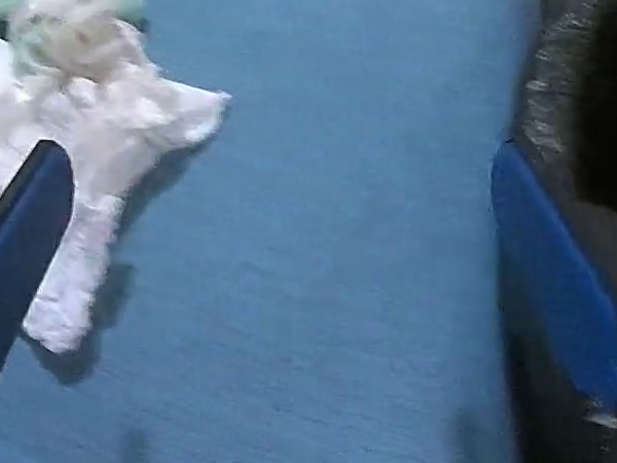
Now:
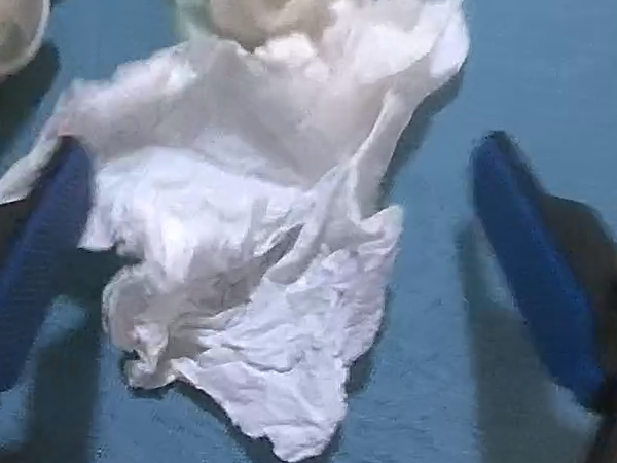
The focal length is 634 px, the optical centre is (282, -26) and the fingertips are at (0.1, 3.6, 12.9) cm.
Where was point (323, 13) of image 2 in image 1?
[117, 63]
